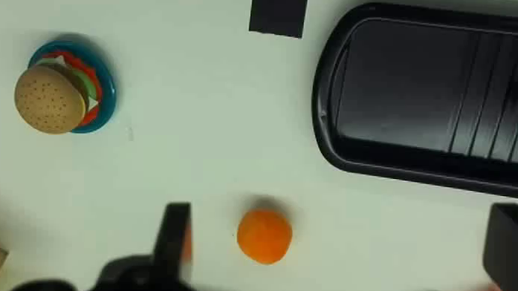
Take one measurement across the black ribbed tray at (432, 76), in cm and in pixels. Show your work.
True size ~ 15.2 cm
Endpoints: (464, 188), (483, 15)
Size in pixels = sqrt((483 - 464)**2 + (188 - 15)**2) = 174 px
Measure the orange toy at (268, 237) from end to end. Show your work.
True size ~ 5.4 cm
Endpoints: (240, 223), (288, 247)
Size in pixels = sqrt((288 - 240)**2 + (247 - 223)**2) = 54 px
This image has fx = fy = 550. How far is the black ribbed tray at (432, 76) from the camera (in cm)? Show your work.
Distance = focal length * true size / size in pixels = 550 * 15.2 / 174 = 48.0 cm
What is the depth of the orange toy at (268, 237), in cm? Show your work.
Distance = focal length * true size / size in pixels = 550 * 5.4 / 54 = 55.0 cm
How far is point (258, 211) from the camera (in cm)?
55.8
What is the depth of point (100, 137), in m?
0.585
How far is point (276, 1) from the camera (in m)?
0.496
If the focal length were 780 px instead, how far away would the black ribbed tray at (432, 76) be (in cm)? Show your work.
Distance = focal length * true size / size in pixels = 780 * 15.2 / 174 = 68.1 cm
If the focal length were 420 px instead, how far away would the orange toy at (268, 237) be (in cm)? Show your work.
Distance = focal length * true size / size in pixels = 420 * 5.4 / 54 = 42.0 cm
